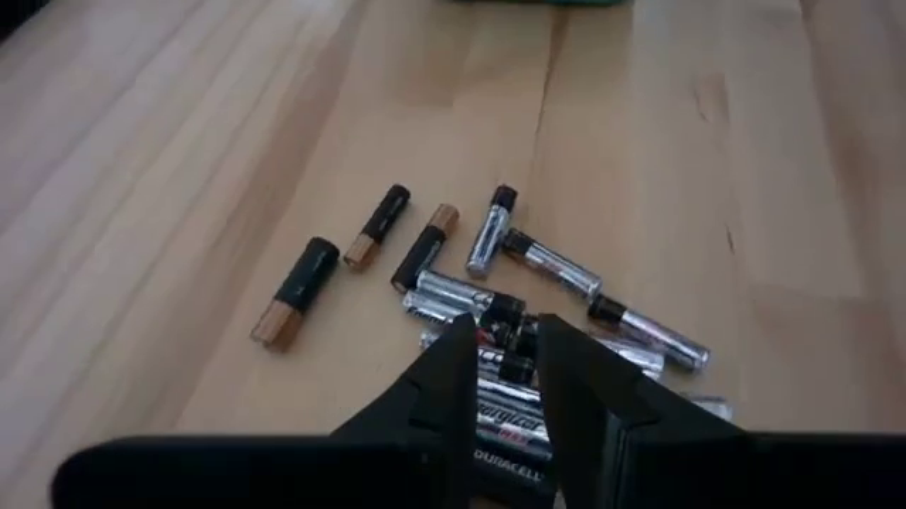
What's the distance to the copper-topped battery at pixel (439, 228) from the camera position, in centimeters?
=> 20 cm.
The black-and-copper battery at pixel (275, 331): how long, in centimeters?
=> 5 cm.
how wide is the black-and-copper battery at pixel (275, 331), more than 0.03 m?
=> No.
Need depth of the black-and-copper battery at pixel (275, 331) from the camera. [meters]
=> 0.17 m.
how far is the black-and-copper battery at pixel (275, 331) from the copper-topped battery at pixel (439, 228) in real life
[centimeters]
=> 8 cm.
